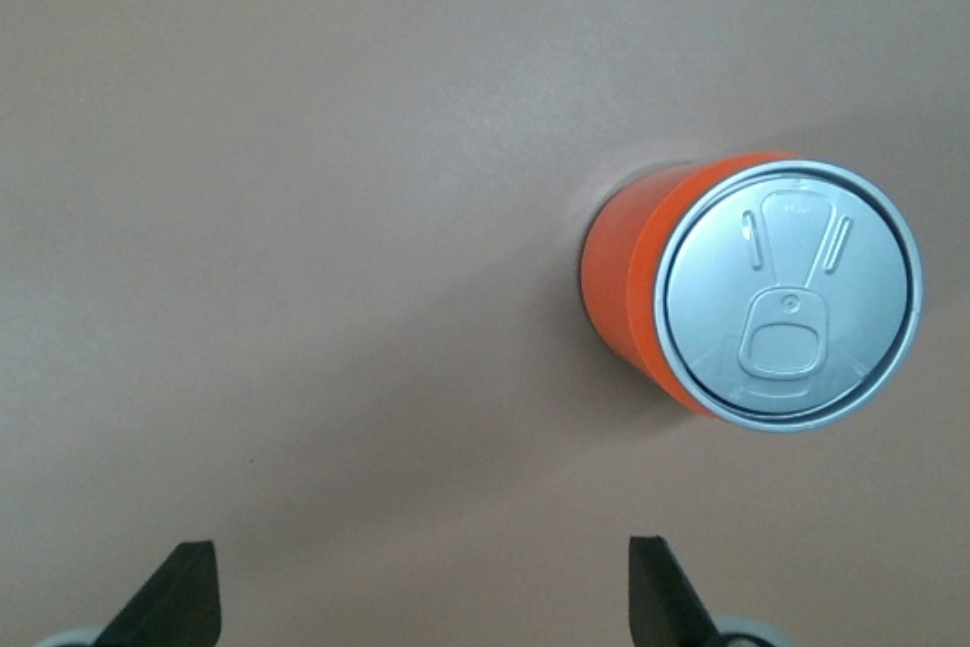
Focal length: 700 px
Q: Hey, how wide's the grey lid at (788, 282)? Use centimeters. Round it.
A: Something like 16 centimeters.
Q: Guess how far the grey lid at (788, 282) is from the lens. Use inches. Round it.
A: That's 17 inches.
